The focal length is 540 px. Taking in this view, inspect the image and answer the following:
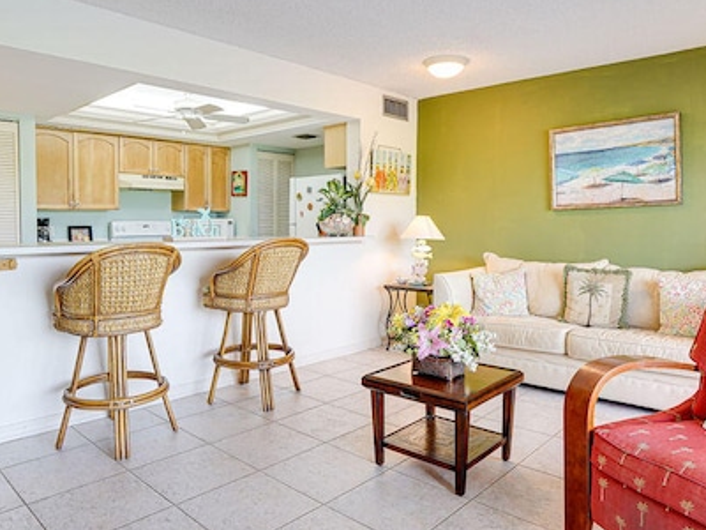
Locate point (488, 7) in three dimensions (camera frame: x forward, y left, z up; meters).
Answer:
(3.08, -0.79, 1.50)

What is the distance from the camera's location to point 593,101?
4267 millimetres

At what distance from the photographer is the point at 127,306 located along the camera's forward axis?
2.78 metres

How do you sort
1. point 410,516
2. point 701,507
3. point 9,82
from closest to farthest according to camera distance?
point 701,507 → point 410,516 → point 9,82

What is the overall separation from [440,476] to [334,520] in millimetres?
606

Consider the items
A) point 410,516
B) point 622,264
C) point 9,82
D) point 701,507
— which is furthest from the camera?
point 622,264

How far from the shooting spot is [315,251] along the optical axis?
449cm

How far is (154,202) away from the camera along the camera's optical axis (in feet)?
22.2

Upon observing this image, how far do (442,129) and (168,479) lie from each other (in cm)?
396

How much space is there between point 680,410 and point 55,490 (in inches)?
104

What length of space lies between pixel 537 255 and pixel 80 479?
12.3 ft

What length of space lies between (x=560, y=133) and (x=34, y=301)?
3987 millimetres

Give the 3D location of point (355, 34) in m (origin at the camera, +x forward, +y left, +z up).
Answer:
(3.52, -0.02, 1.53)

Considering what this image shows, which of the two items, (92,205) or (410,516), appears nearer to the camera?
(410,516)

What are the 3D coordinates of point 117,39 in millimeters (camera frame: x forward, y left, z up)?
(3149, 1403, 1343)

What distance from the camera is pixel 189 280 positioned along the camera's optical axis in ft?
12.0

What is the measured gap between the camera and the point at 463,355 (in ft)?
8.25

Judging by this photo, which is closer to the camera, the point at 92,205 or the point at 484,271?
the point at 484,271

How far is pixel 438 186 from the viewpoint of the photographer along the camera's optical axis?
532 cm

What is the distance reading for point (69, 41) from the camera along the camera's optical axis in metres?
2.96

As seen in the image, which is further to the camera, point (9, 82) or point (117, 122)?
point (117, 122)

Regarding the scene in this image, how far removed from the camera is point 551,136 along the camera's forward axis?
4471 millimetres

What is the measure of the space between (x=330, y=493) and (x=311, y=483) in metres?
0.13
